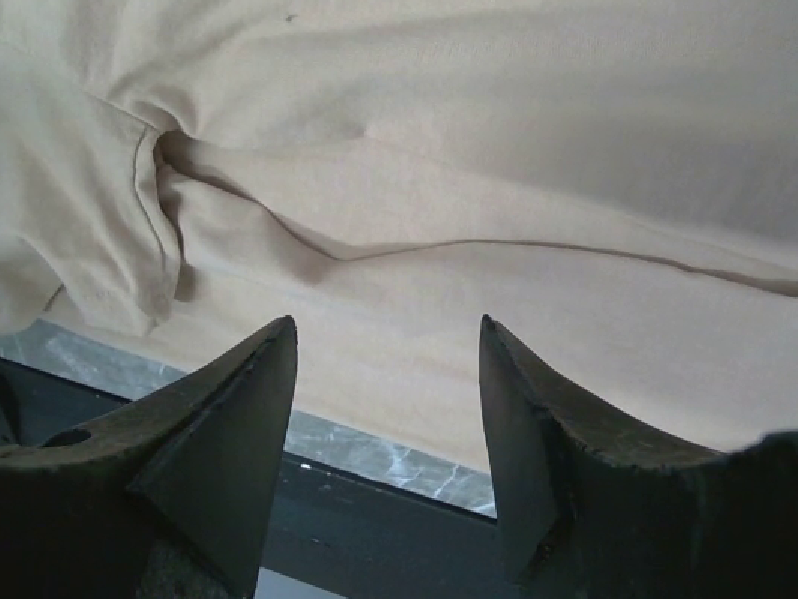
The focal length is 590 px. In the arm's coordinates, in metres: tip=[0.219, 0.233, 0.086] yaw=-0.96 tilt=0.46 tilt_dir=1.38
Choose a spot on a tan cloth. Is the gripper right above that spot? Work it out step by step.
Tan cloth: pixel (582, 123)
Spot straight below the gripper: (462, 208)
Gap right in the picture: about 0.037 m
Gap up in the picture: about 0.035 m
Picture right, in the arm's axes = (cos(yaw), sin(yaw)) = (cos(-0.96), sin(-0.96)) = (0.574, -0.819)
Picture up, in the arm's axes = (-sin(yaw), cos(yaw)) = (0.819, 0.574)
Move = gap right * picture right + gap up * picture up = 0.037 * (0.574, -0.819) + 0.035 * (0.819, 0.574) = (0.050, -0.010) m
New position = tip + move = (0.219, 0.233) + (0.050, -0.010) = (0.269, 0.223) m
Distance to move = sqrt(0.050^2 + (-0.010)^2) = 0.051 m
Lined up (within 0.02 m)? 0.051 >= 0.02, so no
